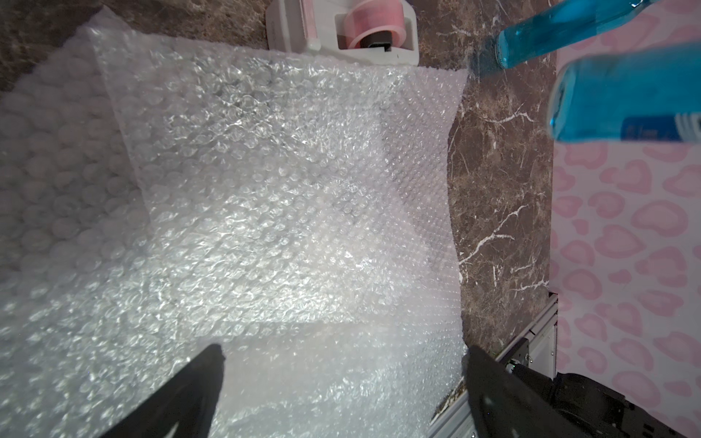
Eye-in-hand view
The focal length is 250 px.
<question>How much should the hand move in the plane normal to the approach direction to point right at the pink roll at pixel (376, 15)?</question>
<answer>right 0.023m; up 0.128m</answer>
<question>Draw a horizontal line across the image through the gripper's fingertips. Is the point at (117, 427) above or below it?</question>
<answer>below</answer>
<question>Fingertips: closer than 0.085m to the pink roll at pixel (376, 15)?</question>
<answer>no</answer>
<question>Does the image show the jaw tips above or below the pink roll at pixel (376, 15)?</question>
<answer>below</answer>
